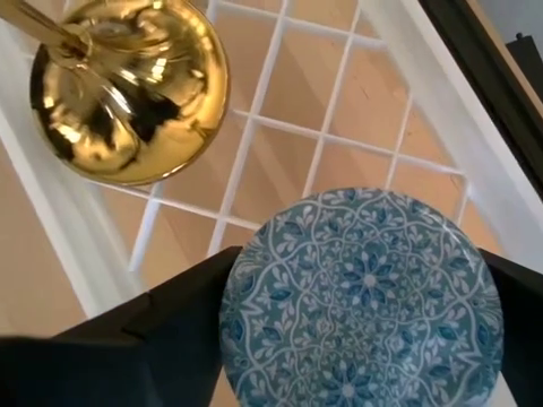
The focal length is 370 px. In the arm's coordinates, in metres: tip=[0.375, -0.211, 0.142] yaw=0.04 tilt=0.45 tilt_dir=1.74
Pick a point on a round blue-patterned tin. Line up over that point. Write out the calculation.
Round blue-patterned tin: pixel (359, 300)
Where the gripper would land: (360, 265)
Error right in the image ≈ -0.001 m
Error up in the image ≈ -0.005 m
Image right, in the arm's axes = (cos(yaw), sin(yaw)) = (cos(0.04), sin(0.04)) = (0.999, 0.040)
Image up, in the arm's axes = (-sin(yaw), cos(yaw)) = (-0.040, 0.999)
Move = error right × image right + error up × image up = -0.001 × (0.999, 0.040) + (-0.005) × (-0.040, 0.999) = (-0.001, -0.005) m
New position = tip + move = (0.375, -0.211) + (-0.001, -0.005) = (0.374, -0.216) m
Length of the move = √((-0.001)² + (-0.005)²) = 0.005 m
Lined up already (within 0.02 m)? 0.005 < 0.02, so yes
